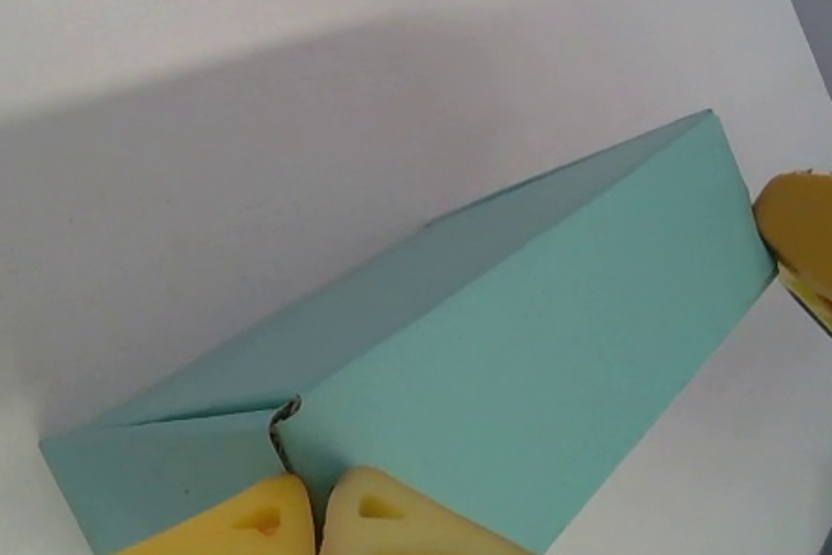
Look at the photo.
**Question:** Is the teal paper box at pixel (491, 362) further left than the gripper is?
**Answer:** No.

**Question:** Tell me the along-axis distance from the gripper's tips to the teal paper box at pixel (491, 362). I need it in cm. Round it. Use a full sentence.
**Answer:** Along the tool axis, the teal paper box at pixel (491, 362) sits beyond the tool tip by 3 cm.

